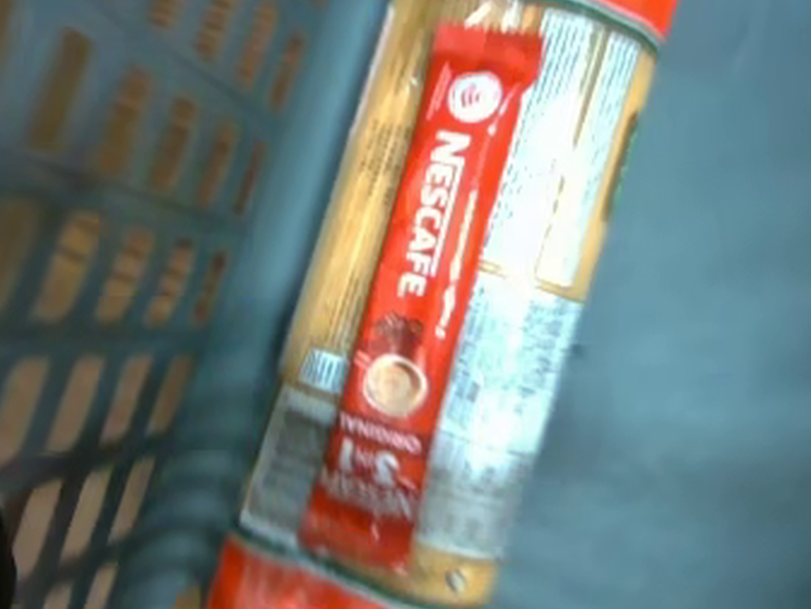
left/right shift for the red packet at [484, 63] = Right by 2.2 centimeters
the red packet at [484, 63] vertical misalignment, end effector frame = Up by 2.7 centimeters
the red packet at [484, 63] ahead of fingertips along the gripper's axis = 15.4 centimeters
